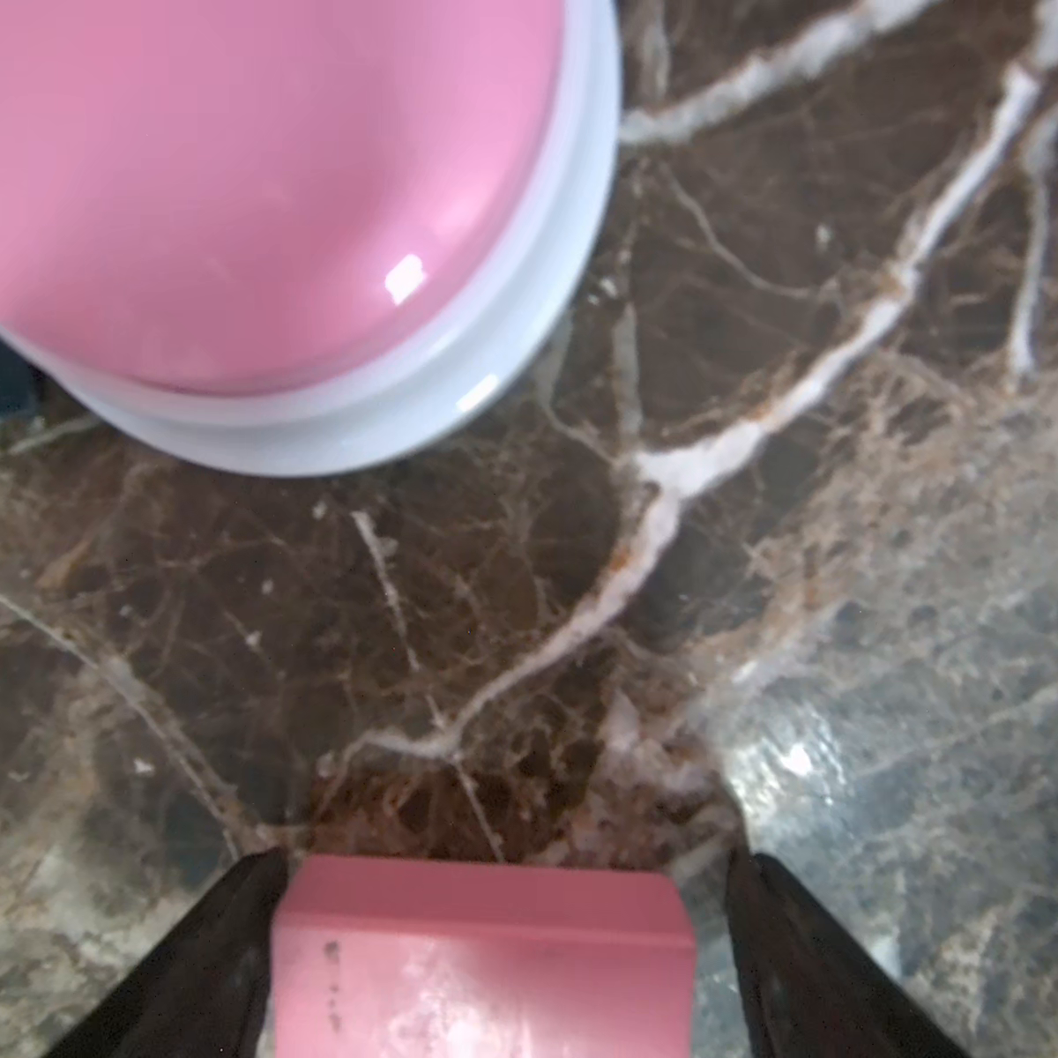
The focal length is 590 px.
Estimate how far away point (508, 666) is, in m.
0.094
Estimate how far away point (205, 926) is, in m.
0.075
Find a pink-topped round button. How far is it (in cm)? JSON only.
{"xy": [204, 189], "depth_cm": 5.4}
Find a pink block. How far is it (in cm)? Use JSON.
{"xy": [446, 960], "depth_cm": 8.4}
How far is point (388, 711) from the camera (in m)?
0.096
